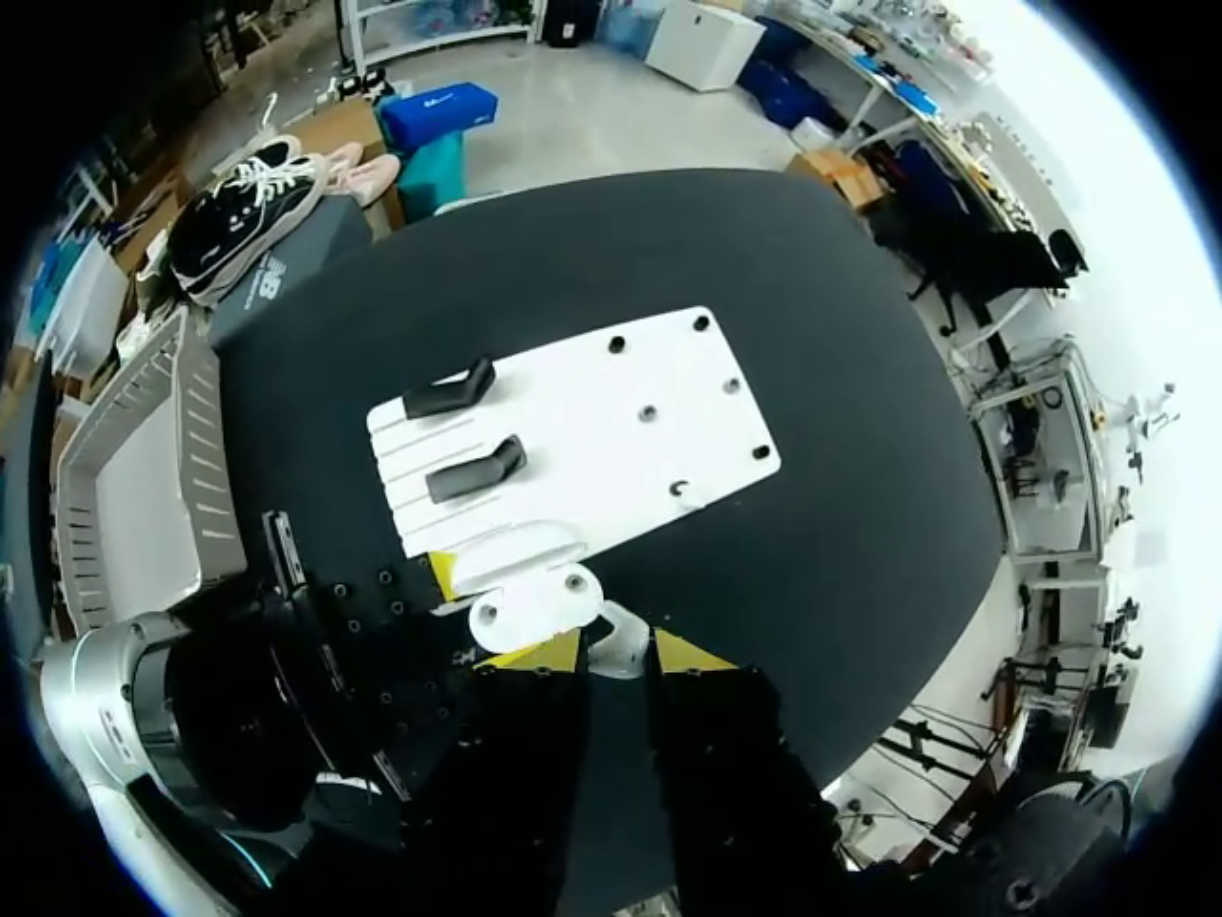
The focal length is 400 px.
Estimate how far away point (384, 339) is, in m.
0.275
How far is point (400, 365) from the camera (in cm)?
27.5
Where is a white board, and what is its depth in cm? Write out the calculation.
Location: (608, 459)
Opposite edges: (540, 347), (607, 549)
Apparent size = √((607 - 540)² + (549 - 347)²) = 213 px
True size ≈ 15.9 cm
Depth = focal length × true size / apparent size = 400 × 15.9 / 213 = 29.9 cm
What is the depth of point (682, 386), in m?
0.314
